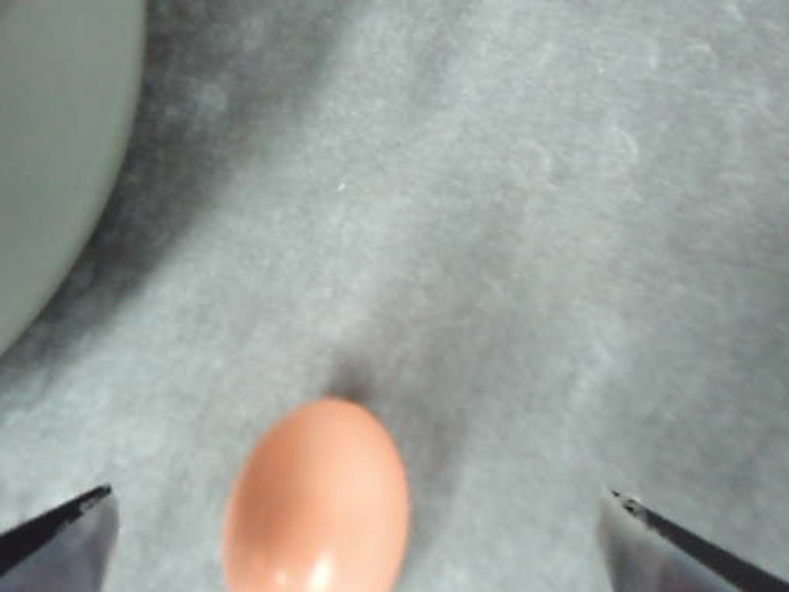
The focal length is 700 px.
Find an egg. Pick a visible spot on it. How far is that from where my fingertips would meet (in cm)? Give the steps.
Where the fingertips would meet: at (372, 505), depth ≈ 13.4 cm
Egg: at (317, 527), depth ≈ 15.0 cm
Forward = object depth - fingertip depth = 15.0 - 13.4 = 1.6 cm
Right of the fingertips ≈ -1.2 cm
Down from the fingertips ≈ 0.8 cm
Distance = √(forward² + right² + down²) = √(1.6² + (-1.2)² + 0.8²) = 2.2 cm
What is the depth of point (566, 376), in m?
0.185
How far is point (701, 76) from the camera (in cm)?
19.4
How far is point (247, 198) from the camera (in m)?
0.201
